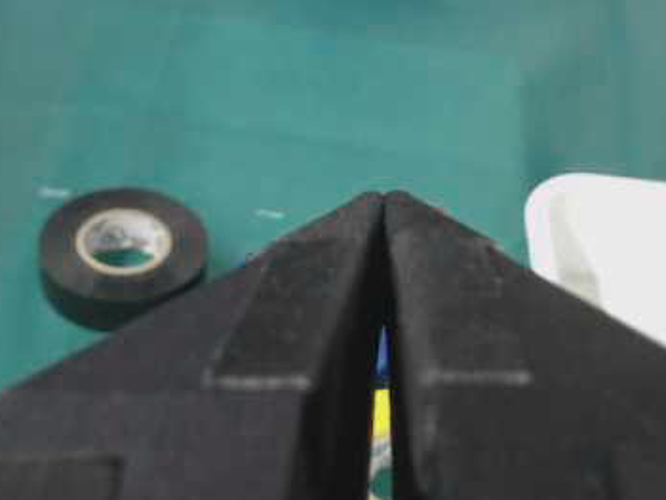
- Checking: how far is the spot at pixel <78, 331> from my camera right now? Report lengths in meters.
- 0.489 m.
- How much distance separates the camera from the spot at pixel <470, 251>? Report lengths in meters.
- 0.097 m.
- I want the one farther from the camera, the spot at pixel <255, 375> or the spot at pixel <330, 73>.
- The spot at pixel <330, 73>.
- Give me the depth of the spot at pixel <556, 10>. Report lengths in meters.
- 0.734 m.
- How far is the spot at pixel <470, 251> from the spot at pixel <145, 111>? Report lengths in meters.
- 0.515 m.
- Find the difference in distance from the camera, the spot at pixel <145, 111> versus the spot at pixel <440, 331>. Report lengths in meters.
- 0.520 m.
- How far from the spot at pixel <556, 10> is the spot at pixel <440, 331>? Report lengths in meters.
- 0.685 m.
